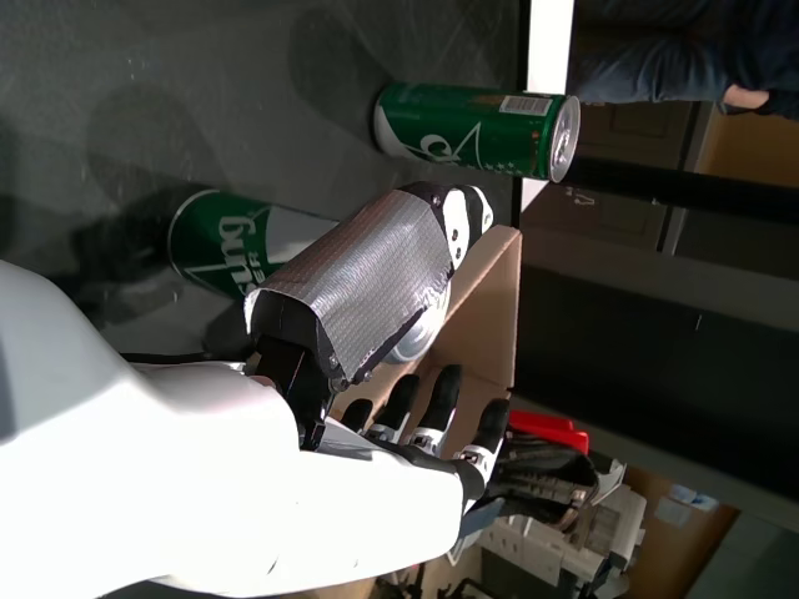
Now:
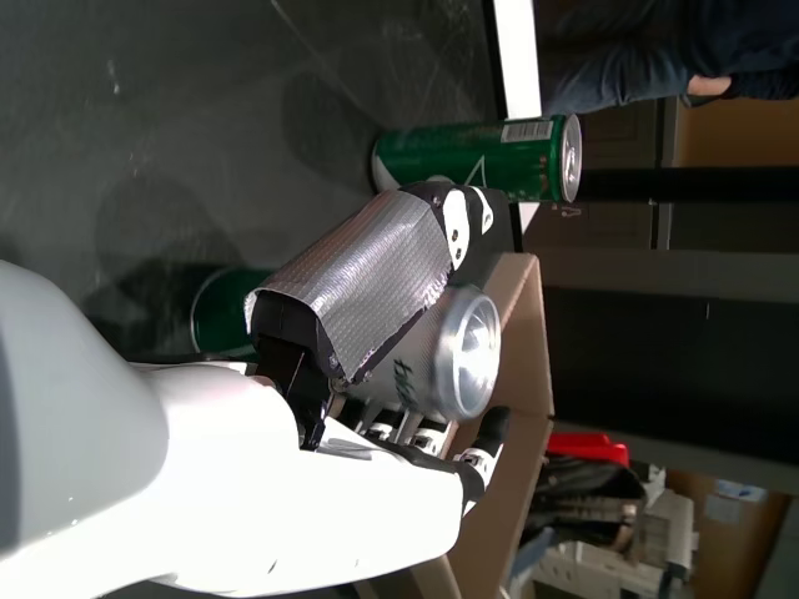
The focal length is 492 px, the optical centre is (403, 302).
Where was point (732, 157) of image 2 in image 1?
[757, 174]
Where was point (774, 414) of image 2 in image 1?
[740, 432]
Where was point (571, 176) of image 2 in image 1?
[561, 157]
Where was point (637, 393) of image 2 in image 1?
[614, 390]
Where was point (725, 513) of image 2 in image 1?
[675, 516]
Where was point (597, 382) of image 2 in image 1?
[578, 372]
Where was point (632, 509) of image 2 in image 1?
[582, 495]
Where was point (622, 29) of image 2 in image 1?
[672, 20]
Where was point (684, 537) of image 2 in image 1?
[631, 531]
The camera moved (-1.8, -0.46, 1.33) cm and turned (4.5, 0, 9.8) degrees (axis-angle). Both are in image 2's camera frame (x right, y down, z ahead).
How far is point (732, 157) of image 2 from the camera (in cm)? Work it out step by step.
In image 1: (757, 174)
Lens distortion: small
Without the rotation = (757, 174) rotated by (-4.5, 0, -9.8) degrees = (726, 158)
Disparity in x = 726 - 732 = -6 px, too small to triangulate
Estimated depth ≈ 212.7 cm
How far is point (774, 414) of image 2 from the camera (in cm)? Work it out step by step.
In image 1: (740, 432)
Lens distortion: small
Without the rotation = (740, 432) rotated by (-4.5, 0, -9.8) degrees = (767, 413)
Disparity in x = 767 - 774 = -7 px, too small to triangulate
Estimated depth ≈ 221.1 cm
